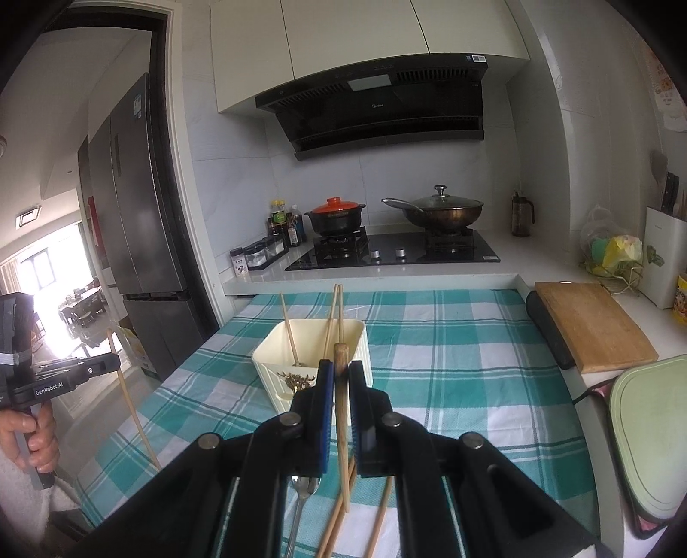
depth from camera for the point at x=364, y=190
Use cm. 122.1
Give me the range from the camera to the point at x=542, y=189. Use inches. 28.6
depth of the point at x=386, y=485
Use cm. 27.6
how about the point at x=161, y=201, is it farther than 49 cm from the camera Yes
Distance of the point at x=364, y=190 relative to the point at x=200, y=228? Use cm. 78.3
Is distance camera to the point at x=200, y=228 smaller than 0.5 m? No
